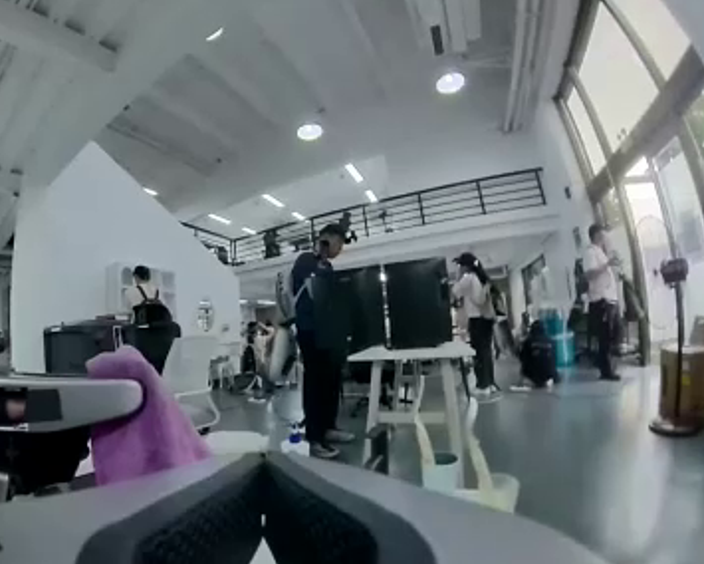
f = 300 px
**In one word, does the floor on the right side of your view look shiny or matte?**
Shiny

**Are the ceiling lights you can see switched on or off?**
Switched on

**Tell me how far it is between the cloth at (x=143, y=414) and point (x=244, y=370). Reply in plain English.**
The 3D distance between the cloth at (x=143, y=414) and point (x=244, y=370) comes to 17.0 ft.

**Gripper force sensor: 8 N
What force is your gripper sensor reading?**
My gripper force sensor reads 8 N.

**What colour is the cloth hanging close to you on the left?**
Purple

